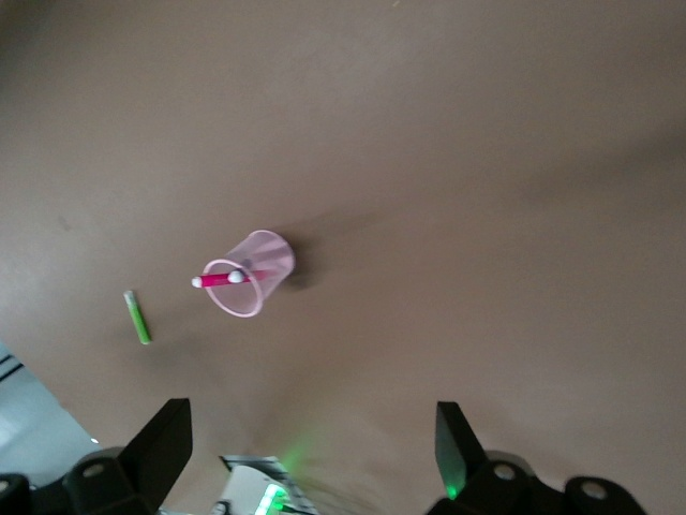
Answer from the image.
What's the depth to the holder seen at (252, 274), in millimetres? Don't use digits.
Five hundred thirty millimetres
Please tell me whether pixel (508, 133) or pixel (638, 365) is farther from the camera.
Pixel (638, 365)
Under 700 millimetres from the camera, pixel (653, 333)?
Yes
Pixel (523, 414) — depth, in millimetres? Don't use digits.
Five hundred eighty millimetres
checking depth order, pixel (140, 456) or pixel (84, 207) nearer the camera?
Pixel (140, 456)
depth of pixel (417, 410)
[millimetres] Don't use digits.
Six hundred sixty-two millimetres
